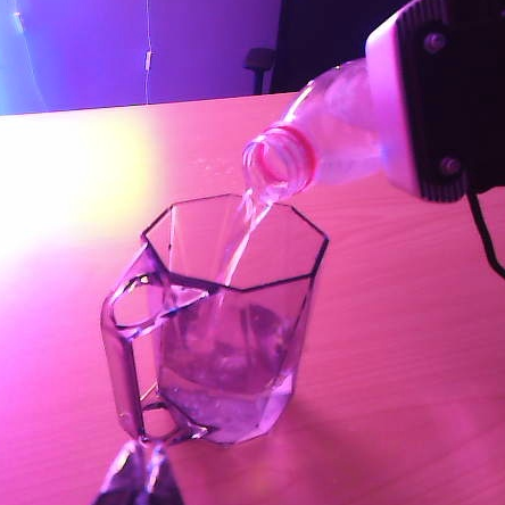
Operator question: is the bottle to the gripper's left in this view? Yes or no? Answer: No
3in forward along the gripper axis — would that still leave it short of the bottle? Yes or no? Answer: Yes
